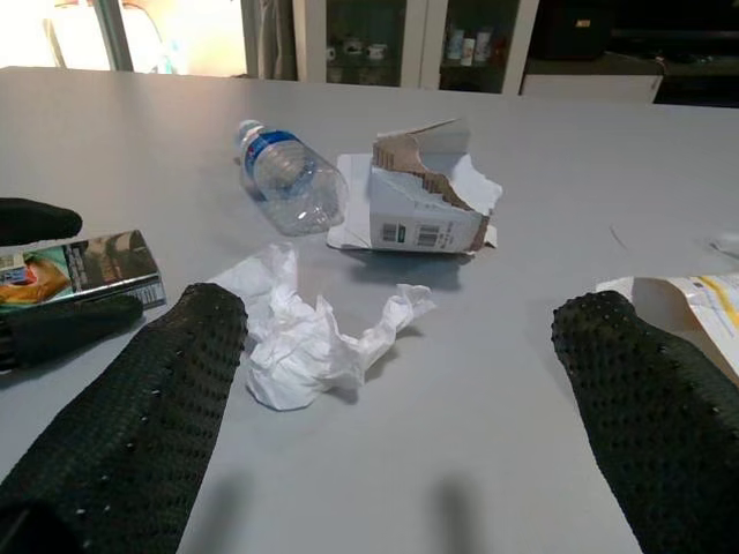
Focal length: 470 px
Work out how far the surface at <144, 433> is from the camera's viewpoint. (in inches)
2.4 in
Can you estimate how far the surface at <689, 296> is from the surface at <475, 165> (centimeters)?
25.6 cm
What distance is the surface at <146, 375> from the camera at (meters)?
0.065 m
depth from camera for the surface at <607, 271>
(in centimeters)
30.4 cm
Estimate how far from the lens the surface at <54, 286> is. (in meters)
0.226 m
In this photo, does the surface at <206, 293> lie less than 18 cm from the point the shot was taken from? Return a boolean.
True
